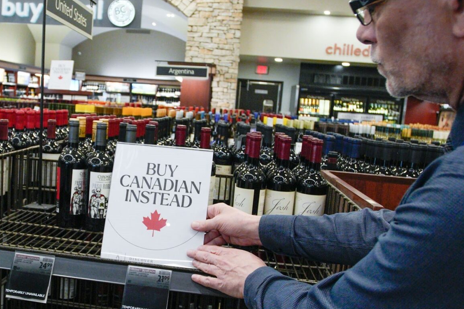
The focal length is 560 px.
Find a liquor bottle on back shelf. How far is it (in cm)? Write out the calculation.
Pixel: (98, 180)
Opposite edges: (95, 230), (102, 122)
Size in pixels = √((102 − 95)² + (230 − 122)²) = 108 px
Real size ≈ 28.1 cm
Distance = focal length × real size ÷ size in pixels = 560 × 28.1 ÷ 108 = 145.7 cm
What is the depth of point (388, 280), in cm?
78.0
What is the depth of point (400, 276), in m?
0.768
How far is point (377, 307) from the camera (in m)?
0.793
